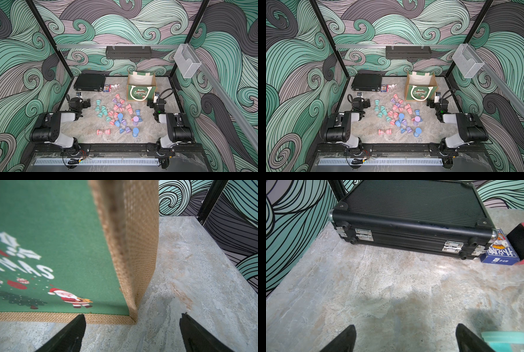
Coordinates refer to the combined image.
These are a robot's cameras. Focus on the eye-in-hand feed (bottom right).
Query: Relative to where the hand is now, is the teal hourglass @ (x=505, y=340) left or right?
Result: Right, no doubt.
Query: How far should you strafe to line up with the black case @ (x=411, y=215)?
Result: Approximately 1.1 centimeters right.
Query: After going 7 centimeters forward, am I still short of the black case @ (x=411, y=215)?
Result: Yes
